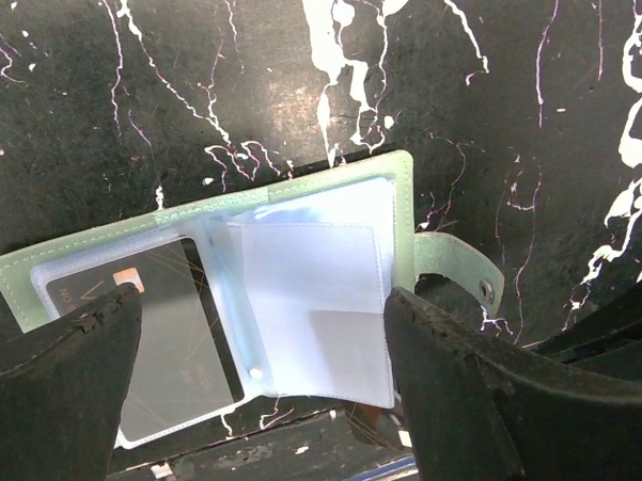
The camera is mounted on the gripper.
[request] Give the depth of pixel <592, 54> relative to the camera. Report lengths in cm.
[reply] 19.8 centimetres.
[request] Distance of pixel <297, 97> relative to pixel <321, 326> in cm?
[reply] 9.7 centimetres.
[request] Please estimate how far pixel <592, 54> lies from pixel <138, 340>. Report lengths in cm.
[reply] 20.6 centimetres.
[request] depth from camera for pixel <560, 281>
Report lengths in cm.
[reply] 25.6 centimetres.
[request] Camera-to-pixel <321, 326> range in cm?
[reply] 20.3 centimetres.
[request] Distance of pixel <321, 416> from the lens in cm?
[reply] 24.7 centimetres.
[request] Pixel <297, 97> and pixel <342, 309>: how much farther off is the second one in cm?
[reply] 3.8 centimetres.
